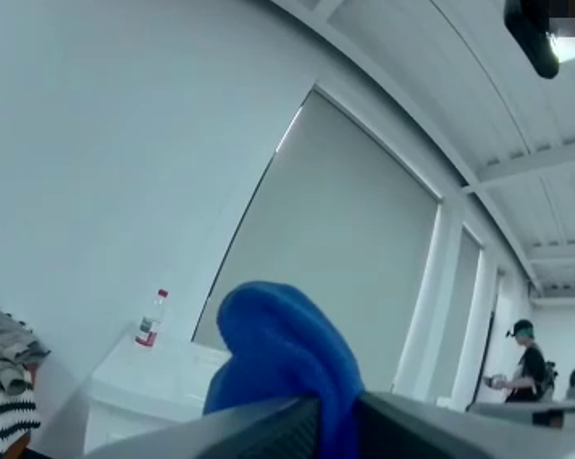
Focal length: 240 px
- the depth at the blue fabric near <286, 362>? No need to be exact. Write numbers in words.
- Ten centimetres
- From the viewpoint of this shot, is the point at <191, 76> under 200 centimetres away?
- Yes
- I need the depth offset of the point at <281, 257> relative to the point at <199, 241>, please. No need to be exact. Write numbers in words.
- Thirty-two centimetres
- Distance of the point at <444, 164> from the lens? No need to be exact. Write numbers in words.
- One hundred ninety-two centimetres
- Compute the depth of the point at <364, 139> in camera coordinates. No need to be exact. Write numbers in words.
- One hundred seventy-five centimetres
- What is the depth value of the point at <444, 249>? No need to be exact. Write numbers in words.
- One hundred seventy-nine centimetres
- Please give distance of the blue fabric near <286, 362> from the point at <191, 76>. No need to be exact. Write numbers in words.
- One hundred thirty-nine centimetres
